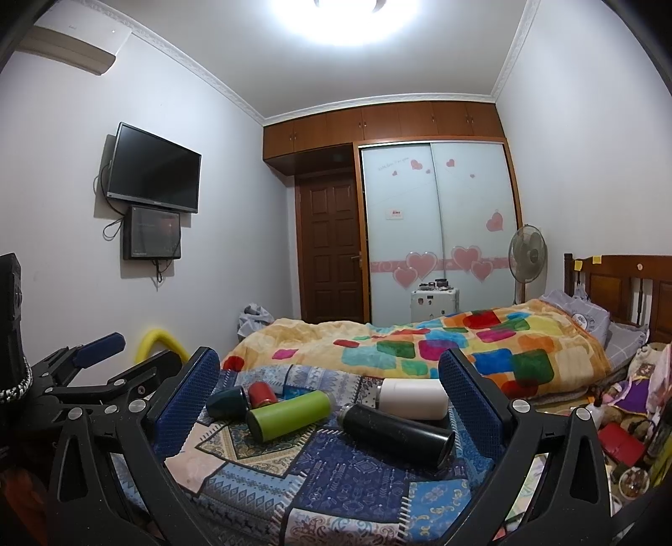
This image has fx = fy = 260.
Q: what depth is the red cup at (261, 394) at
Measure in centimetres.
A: 50.5 centimeters
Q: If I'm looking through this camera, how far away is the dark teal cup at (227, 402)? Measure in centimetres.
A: 46.8 centimeters
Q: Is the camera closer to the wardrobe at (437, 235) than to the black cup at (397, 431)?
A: no
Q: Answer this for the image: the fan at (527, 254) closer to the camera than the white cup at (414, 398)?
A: no
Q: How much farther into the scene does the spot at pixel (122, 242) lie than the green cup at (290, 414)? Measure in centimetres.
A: 64.3 centimeters
